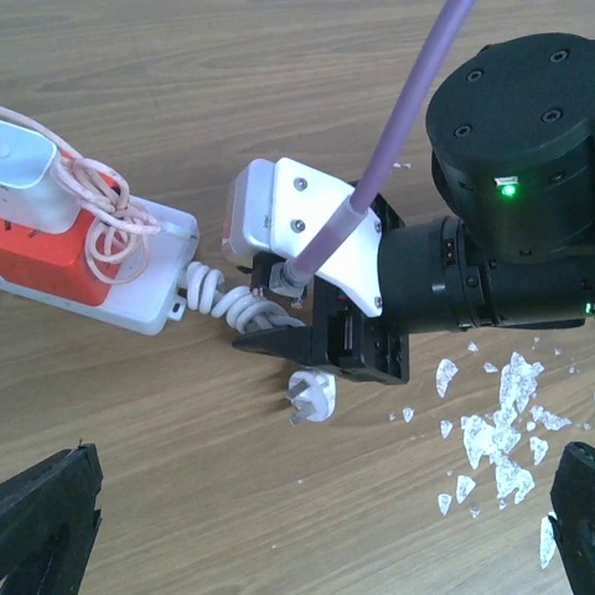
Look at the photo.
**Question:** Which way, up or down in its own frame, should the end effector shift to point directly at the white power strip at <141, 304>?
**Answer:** Down.

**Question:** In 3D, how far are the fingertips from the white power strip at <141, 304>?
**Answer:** Around 22.2cm.

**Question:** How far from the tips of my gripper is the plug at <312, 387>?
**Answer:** Around 19.7cm.

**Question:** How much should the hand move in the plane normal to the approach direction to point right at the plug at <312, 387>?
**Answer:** Left 0.5cm / down 9.9cm.

